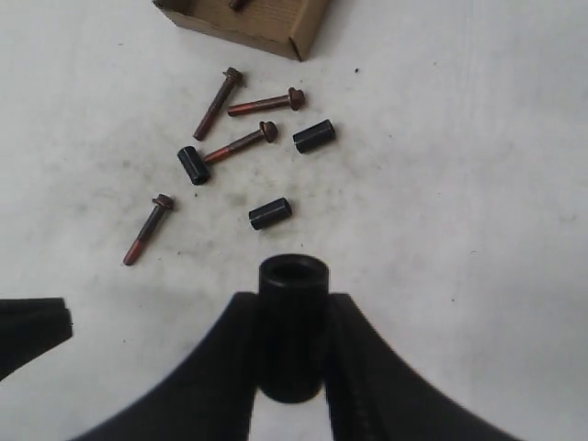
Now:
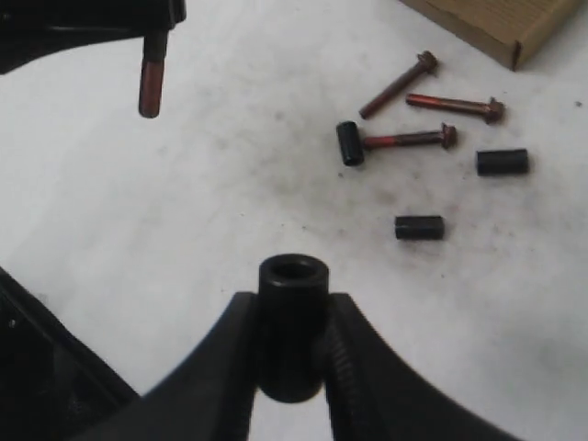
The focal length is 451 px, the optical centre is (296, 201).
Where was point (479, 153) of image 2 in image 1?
[294, 136]
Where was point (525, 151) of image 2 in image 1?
[327, 121]
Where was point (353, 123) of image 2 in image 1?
[191, 147]
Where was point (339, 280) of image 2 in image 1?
[223, 286]
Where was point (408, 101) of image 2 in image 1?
[230, 113]
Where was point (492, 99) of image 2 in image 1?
[291, 89]
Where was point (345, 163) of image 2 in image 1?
[196, 184]
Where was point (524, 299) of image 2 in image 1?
[368, 240]
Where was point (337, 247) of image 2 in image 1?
[212, 258]
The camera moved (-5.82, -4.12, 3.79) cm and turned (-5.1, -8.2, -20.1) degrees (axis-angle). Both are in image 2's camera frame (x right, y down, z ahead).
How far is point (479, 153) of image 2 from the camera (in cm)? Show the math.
Same point in image 1: (294, 136)
Lens distortion: small
Corrected for the turn = (294, 136) rotated by (5.1, 8.2, 20.1) degrees = (389, 109)
Shift in x = 389 - 479 = -90 px
Pixels from centre = 389 - 296 = 93 px
Depth = (focal length * move right - pixels from centre * move ahead) / shift = (451 * (-5.82) - 93 * 3.79) / (-90) = (-2624.82 - 352.47) / (-90) = -2977.29 / (-90) = 33.1 cm
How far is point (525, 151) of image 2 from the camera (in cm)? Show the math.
Same point in image 1: (327, 121)
Lens distortion: small
Corrected for the turn = (327, 121) rotated by (5.1, 8.2, 20.1) degrees = (427, 105)
Shift in x = 427 - 525 = -98 px
Pixels from centre = 427 - 296 = 131 px
Depth = (focal length * move right - pixels from centre * move ahead) / shift = (451 * (-5.82) - 131 * 3.79) / (-98) = (-2624.82 - 496.49) / (-98) = -3121.31 / (-98) = 31.9 cm
